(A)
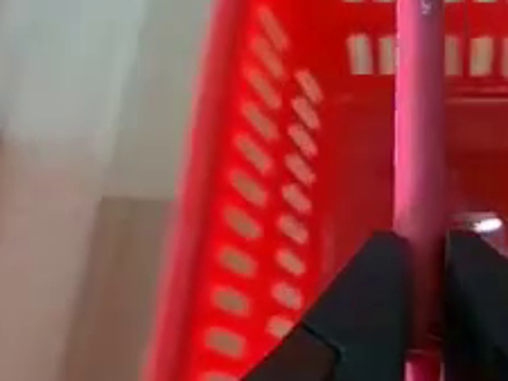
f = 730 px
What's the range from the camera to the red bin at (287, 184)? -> ~0.154 metres
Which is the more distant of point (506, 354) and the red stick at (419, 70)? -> the red stick at (419, 70)
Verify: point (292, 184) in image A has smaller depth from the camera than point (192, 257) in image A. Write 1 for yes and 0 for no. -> 0
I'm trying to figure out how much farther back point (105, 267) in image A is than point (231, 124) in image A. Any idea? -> ~0.052 metres
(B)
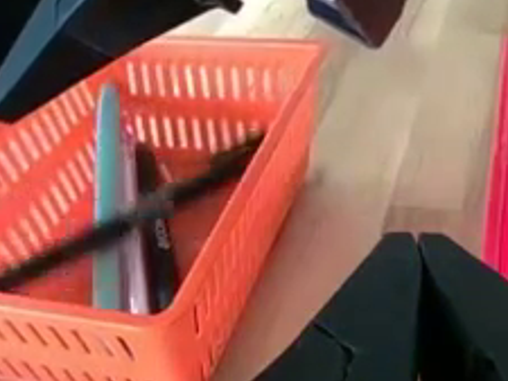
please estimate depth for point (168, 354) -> ~0.201 metres
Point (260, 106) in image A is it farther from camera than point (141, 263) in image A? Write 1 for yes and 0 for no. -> 0
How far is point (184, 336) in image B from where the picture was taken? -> ~0.204 metres
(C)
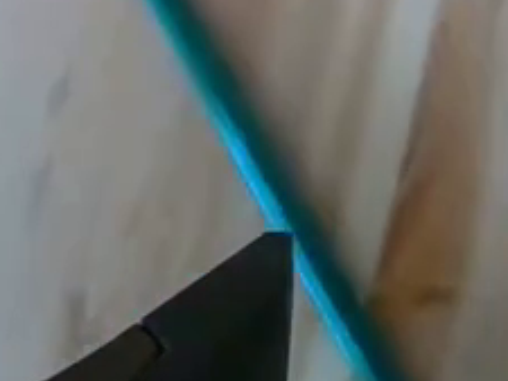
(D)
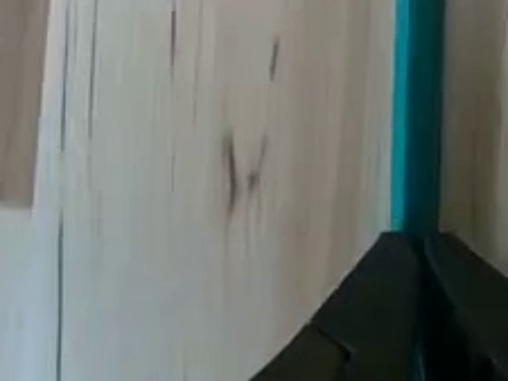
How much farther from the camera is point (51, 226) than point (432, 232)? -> ~0.025 metres
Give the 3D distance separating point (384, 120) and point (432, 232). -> ~0.019 metres
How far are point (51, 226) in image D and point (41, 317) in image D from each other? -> ~0.016 metres
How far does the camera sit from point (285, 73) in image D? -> ~0.119 metres
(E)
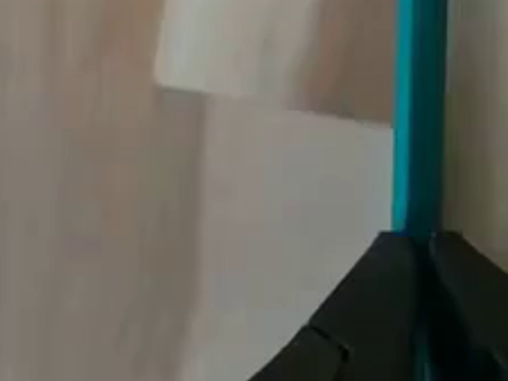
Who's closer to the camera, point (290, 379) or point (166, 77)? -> point (290, 379)
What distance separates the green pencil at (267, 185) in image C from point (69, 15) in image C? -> ~0.048 metres
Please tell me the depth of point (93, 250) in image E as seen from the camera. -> ~0.126 metres
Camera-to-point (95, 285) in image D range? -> ~0.132 metres
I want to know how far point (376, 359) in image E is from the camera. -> ~0.067 metres
